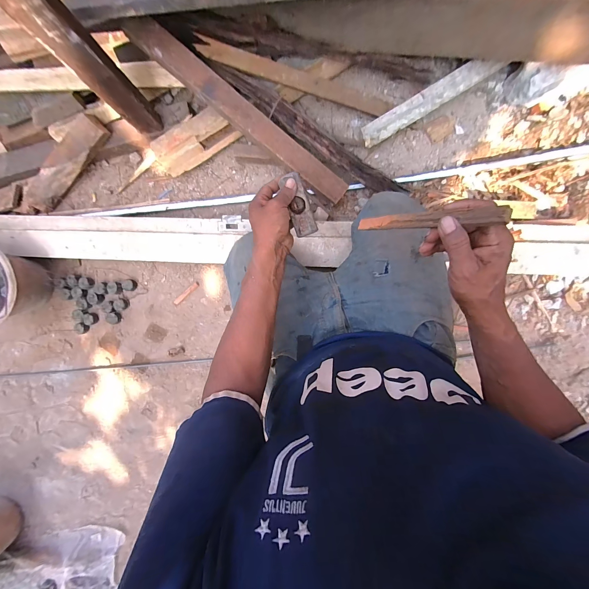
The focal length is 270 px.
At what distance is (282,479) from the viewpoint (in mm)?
203

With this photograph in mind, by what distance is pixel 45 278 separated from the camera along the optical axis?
0.804 meters

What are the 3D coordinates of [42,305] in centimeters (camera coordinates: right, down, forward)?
(-76.8, 3.2, 82.4)

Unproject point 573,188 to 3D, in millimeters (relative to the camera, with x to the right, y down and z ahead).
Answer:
(725, -276, 701)

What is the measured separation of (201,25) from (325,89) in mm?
327

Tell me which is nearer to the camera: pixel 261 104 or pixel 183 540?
pixel 183 540

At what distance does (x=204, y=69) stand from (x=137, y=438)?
100.0 centimetres

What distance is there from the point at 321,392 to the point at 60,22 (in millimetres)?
703

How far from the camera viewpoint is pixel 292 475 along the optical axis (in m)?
0.204

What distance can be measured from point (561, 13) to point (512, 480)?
823 millimetres

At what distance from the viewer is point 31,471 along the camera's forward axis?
858 millimetres

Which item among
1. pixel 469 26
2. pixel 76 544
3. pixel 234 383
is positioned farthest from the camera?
pixel 76 544

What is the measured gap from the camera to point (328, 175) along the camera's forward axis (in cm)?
66.3

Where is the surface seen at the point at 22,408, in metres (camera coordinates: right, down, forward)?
(-0.869, 0.364, 0.862)

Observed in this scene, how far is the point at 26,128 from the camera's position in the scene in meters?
0.757

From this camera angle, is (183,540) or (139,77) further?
(139,77)

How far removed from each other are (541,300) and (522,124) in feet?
1.532

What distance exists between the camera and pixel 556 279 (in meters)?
0.710

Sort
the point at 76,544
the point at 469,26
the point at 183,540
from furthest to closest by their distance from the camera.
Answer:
the point at 76,544 > the point at 469,26 > the point at 183,540

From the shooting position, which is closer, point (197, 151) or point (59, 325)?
point (197, 151)

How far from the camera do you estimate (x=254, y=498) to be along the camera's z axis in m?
0.200

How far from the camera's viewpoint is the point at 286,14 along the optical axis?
0.611 meters

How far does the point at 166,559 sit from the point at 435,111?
3.204ft
